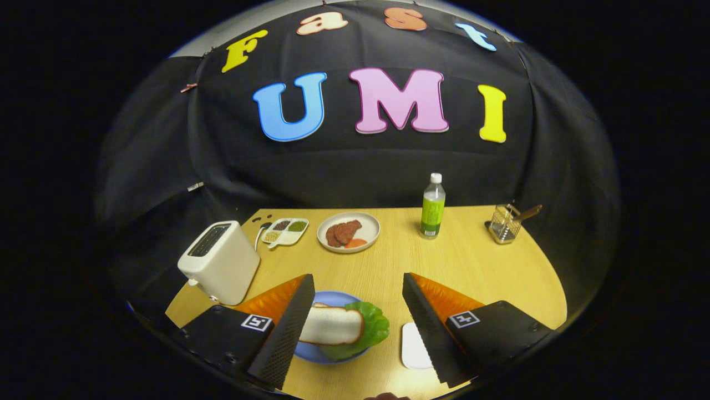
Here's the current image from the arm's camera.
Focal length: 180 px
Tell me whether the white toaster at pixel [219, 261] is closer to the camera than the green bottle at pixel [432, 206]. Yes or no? Yes
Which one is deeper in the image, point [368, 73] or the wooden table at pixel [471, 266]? Point [368, 73]
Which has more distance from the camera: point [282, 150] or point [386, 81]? Point [282, 150]
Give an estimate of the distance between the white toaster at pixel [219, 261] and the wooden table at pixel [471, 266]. ~59.5 cm
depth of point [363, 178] ~69.8 cm
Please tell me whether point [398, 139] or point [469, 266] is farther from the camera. Point [398, 139]
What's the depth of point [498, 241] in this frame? ~41.6 cm
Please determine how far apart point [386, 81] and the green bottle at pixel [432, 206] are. ~50.5 cm
